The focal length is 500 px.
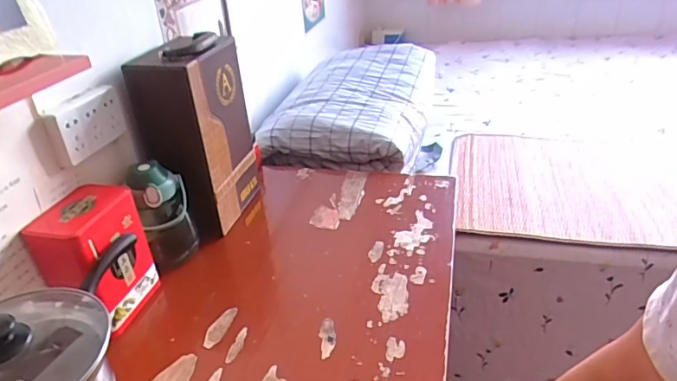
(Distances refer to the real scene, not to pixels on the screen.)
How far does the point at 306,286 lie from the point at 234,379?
202 millimetres

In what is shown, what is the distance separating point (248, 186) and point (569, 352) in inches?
36.67

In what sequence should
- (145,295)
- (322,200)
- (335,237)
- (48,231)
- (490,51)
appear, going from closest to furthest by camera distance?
1. (48,231)
2. (145,295)
3. (335,237)
4. (322,200)
5. (490,51)

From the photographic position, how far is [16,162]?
673 mm

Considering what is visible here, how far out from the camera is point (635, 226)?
1.162 m

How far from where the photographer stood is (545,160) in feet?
4.632

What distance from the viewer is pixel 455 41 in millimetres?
2149

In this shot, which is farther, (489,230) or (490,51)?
(490,51)

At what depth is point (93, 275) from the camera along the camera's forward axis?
711mm

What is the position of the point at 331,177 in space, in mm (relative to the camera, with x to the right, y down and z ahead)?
(-18, -32, 1184)

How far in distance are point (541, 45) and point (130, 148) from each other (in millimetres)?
1800

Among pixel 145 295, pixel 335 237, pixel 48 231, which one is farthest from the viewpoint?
pixel 335 237

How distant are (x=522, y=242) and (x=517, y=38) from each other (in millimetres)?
1247

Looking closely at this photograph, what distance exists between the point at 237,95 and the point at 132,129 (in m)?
0.204

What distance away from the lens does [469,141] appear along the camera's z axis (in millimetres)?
1549

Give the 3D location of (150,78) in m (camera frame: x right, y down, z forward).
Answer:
(-0.306, -0.182, 0.808)

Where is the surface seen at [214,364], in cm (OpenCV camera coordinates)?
(-18.0, 25.3, 72.0)

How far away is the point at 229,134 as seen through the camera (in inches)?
38.22

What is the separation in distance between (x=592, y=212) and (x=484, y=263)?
290mm

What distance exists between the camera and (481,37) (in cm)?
221.7

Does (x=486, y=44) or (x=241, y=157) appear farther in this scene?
(x=486, y=44)

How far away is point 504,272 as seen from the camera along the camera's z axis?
1.209 m
